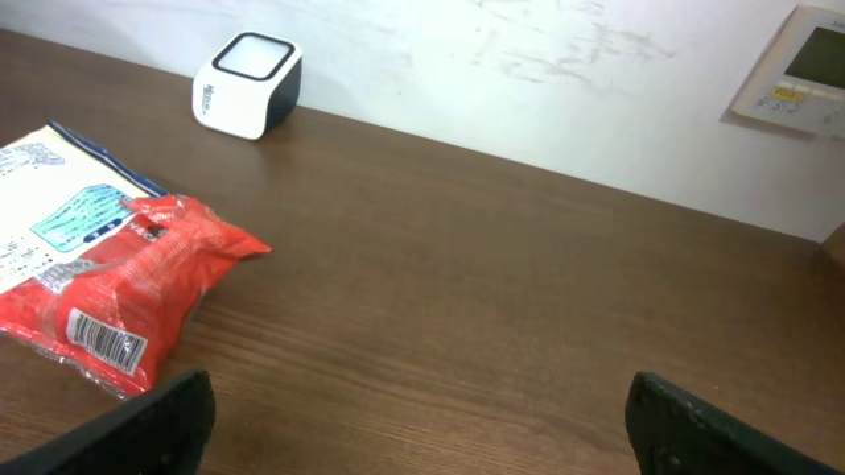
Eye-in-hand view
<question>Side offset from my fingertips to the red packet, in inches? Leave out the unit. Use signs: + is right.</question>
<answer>-6.3</answer>
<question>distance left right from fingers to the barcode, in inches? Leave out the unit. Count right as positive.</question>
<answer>-6.6</answer>
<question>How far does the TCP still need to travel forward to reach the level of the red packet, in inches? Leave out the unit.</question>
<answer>5.0</answer>
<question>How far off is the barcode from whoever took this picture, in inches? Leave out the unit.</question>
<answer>8.9</answer>
